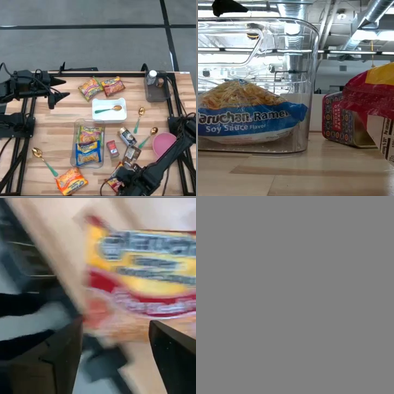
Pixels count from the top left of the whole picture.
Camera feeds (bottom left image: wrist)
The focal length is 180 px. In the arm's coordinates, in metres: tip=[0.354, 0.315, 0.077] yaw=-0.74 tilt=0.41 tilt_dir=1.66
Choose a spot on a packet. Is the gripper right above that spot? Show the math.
Packet: pixel (165, 279)
Spot straight below the gripper: (128, 315)
Offset right in the picture ≈ 0.029 m
Offset up in the picture ≈ 0.029 m
Picture right, in the arm's axes = (cos(yaw), sin(yaw)) = (cos(-0.74), sin(-0.74)) = (0.738, -0.674)
Picture up, in the arm's axes = (-sin(yaw), cos(yaw)) = (0.674, 0.738)
Move = offset right × picture right + offset up × picture up = 0.029 × (0.738, -0.674) + 0.029 × (0.674, 0.738) = (0.041, 0.002) m
Goal = tip + move = (0.354, 0.315) + (0.041, 0.002) = (0.395, 0.317) m
Distance to move = √(0.041² + 0.002²) = 0.041 m
Lined up (within 0.02 m)? 0.041 ≥ 0.02, so no
